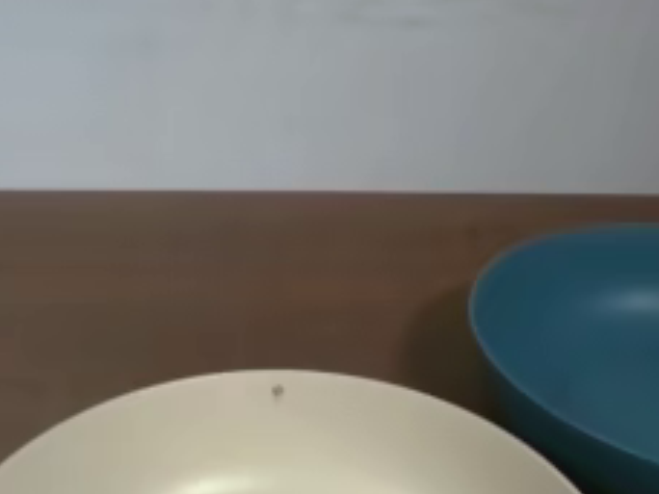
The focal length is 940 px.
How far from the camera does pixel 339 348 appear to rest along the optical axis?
45.8 centimetres

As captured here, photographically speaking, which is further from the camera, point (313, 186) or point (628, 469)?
point (313, 186)

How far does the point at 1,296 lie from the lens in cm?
49.1

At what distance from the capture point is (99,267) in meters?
0.524

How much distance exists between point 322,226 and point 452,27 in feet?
0.473

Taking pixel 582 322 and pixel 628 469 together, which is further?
pixel 582 322

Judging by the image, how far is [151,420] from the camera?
336 millimetres

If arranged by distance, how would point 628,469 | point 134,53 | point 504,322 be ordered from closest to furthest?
point 628,469 → point 504,322 → point 134,53

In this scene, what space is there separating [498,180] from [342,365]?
23.2 cm

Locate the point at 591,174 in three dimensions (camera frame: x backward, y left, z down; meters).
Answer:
(-0.626, -0.171, -0.047)

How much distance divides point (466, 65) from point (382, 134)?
6.7 cm

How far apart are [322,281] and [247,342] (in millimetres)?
74

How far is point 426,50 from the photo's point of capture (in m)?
0.584

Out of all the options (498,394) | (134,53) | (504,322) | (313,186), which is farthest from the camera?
(313,186)

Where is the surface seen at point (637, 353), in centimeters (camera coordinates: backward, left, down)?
(-46.3, -15.0, 5.3)

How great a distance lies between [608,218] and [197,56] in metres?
0.278

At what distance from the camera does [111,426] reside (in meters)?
0.328

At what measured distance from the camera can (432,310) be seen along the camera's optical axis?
1.617 ft

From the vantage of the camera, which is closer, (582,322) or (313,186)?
(582,322)

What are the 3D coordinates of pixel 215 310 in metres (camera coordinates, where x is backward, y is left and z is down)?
(-0.485, 0.060, 0.033)

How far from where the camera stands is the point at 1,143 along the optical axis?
0.603 m

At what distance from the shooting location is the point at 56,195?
60.9 centimetres
